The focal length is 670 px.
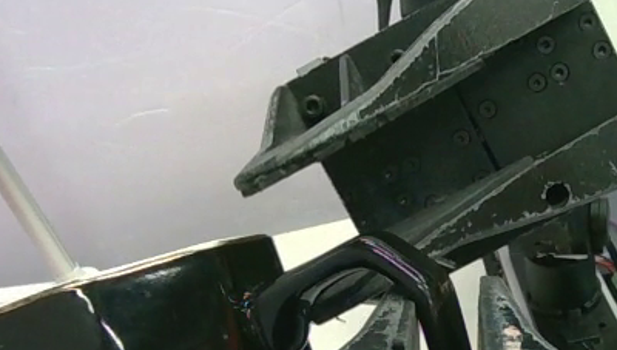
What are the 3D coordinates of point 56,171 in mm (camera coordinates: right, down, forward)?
(-294, -2, 891)

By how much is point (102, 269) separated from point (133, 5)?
0.36m

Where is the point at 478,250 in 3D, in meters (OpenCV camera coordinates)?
(0.045, 0.020, 0.169)

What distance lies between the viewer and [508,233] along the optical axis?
174 millimetres

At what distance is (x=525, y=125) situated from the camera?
0.20m

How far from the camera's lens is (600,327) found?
525mm

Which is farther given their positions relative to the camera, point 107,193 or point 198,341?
point 107,193

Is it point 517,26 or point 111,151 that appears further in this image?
point 111,151

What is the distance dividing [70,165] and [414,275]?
0.82 m

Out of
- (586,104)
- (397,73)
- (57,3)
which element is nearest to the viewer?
(397,73)

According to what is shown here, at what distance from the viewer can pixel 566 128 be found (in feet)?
0.65

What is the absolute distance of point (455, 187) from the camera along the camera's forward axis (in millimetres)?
209

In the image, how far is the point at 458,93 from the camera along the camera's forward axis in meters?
0.20

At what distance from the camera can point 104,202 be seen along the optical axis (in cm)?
90.8

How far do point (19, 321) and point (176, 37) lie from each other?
2.238ft

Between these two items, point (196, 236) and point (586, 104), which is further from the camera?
point (196, 236)

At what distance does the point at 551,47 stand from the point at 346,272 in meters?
0.10

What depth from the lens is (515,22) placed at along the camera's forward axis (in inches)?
7.21

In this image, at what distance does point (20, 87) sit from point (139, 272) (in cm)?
75.6

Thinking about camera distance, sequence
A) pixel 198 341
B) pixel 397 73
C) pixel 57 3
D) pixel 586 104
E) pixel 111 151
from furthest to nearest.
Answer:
pixel 111 151
pixel 57 3
pixel 586 104
pixel 397 73
pixel 198 341

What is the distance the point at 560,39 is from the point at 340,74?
6.8 centimetres

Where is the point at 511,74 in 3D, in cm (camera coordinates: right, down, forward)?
(6.3, -3.1, 20.0)

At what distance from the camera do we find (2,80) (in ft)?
2.76
